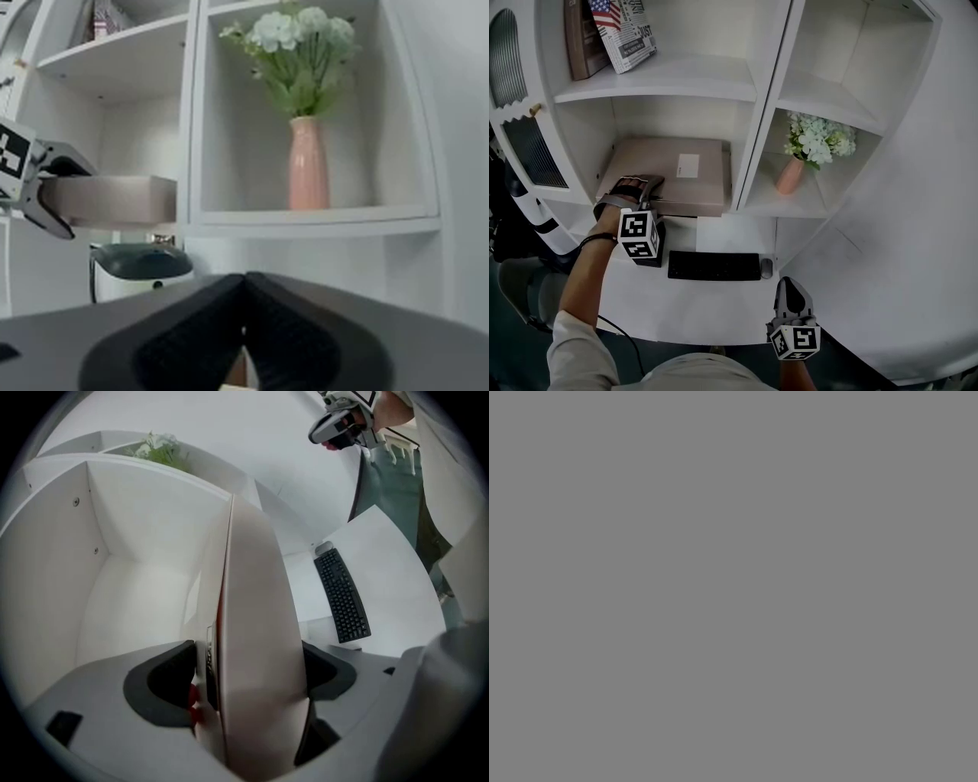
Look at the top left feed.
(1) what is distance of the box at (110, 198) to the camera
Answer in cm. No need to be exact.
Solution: The box at (110, 198) is at a depth of 32 cm.
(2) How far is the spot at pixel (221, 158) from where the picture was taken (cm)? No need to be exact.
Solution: The camera is separated from the spot at pixel (221, 158) by 37 cm.
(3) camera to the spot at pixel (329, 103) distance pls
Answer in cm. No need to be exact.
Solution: Looking through the camera, the spot at pixel (329, 103) is about 33 cm away.
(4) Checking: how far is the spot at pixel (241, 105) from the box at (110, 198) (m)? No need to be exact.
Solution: The actual distance between the spot at pixel (241, 105) and the box at (110, 198) is close to 0.31 m.
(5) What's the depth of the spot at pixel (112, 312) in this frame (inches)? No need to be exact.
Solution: The depth of the spot at pixel (112, 312) is 3 in.
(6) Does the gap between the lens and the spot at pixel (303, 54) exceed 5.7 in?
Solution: Yes.
